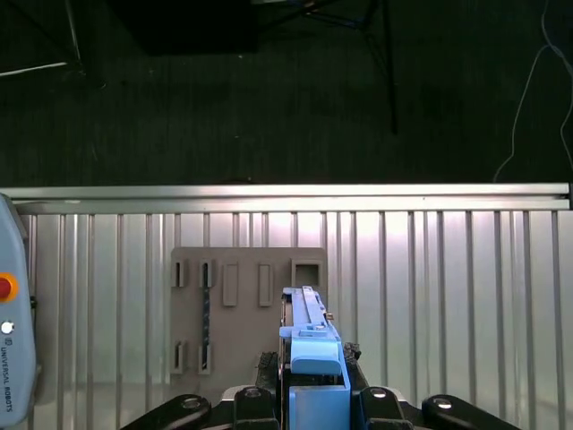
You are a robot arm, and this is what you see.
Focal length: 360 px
1. Of the grey fixture seen at (246, 305) and the spot at pixel (467, 101), which is a longer way from the camera?
spot at pixel (467, 101)
2. The grey fixture seen at (246, 305) and the spot at pixel (195, 247): distance (cm)?
10.2
3. For this image, determine the depth of the spot at pixel (382, 41). (Unit: cm)
125.6
